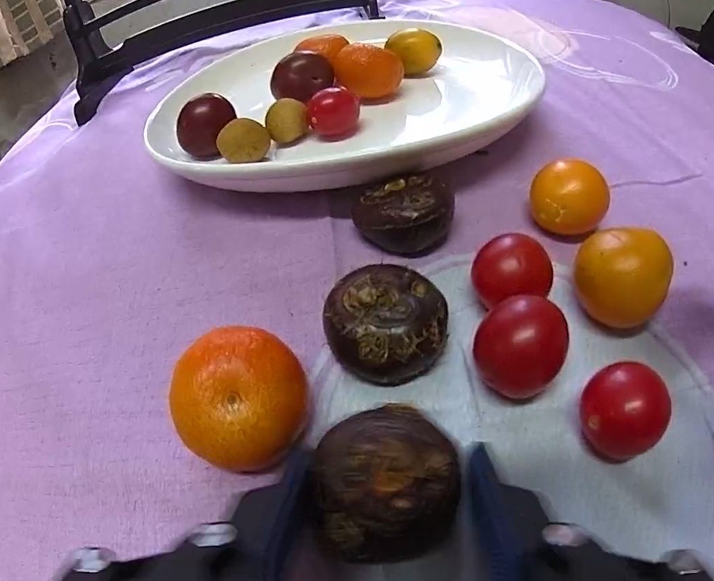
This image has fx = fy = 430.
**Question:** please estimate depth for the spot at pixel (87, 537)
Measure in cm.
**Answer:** 11.1 centimetres

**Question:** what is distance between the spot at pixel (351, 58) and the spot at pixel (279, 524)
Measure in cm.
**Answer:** 25.3 centimetres

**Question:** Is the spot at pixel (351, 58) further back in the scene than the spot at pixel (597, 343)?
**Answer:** yep

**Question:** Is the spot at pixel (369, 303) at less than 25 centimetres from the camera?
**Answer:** yep

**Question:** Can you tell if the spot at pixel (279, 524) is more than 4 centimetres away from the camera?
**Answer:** yep

